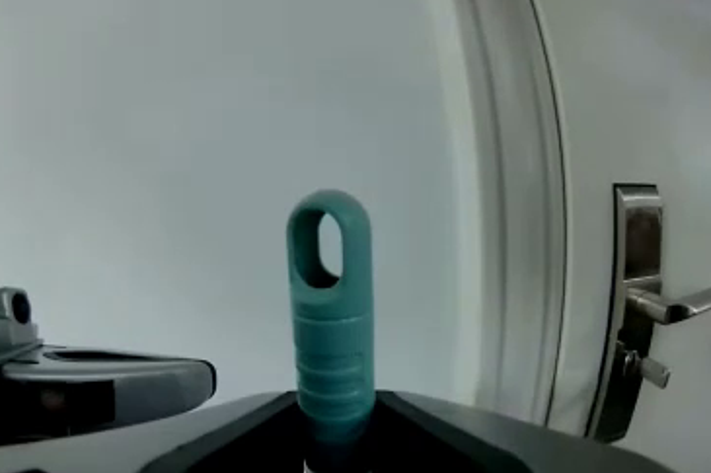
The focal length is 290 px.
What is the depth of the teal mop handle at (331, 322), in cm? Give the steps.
Physical size: about 2.5 cm
Edges: (292, 323), (372, 322)
Apparent size = sqrt((372 - 292)^2 + (323 - 322)^2) = 80 px
Distance from the camera = focal length * physical size / apparent size = 290 * 2.5 / 80 = 9.1 cm
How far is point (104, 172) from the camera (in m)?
0.300
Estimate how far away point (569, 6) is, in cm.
23.6
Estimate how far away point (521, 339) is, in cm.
26.1
